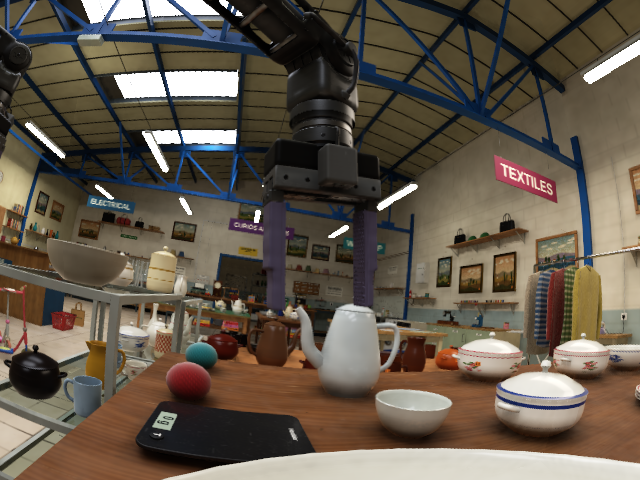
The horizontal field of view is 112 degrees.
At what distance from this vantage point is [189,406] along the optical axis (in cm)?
43.1

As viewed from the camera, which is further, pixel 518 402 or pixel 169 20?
pixel 169 20

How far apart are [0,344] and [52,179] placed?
22.570ft

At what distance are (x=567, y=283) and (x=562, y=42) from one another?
3.65 meters

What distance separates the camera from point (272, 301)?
0.28 m

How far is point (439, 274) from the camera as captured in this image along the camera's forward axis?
6730 millimetres

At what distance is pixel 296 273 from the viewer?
33.589ft

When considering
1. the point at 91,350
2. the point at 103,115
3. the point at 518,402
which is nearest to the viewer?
the point at 518,402

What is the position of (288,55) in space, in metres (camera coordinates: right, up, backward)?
(-0.034, 0.198, -0.312)

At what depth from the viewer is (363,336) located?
69.3 cm

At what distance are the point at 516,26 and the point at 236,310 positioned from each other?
564.4 centimetres

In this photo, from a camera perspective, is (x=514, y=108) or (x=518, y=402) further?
(x=514, y=108)

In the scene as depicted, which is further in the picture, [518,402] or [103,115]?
[103,115]

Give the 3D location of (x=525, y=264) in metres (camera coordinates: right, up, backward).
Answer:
(3.197, -0.381, -4.389)

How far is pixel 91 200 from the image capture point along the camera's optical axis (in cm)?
639.0

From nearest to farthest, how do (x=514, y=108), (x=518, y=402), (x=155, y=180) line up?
(x=518, y=402) < (x=514, y=108) < (x=155, y=180)

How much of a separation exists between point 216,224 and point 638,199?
10.12 metres

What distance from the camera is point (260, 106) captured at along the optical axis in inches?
236.68

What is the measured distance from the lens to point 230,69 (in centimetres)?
476.8

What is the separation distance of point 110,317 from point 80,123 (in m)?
7.41

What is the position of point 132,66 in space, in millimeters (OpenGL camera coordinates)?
(-3076, 2846, -4226)

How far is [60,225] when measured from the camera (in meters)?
7.74

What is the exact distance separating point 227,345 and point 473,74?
12.023ft
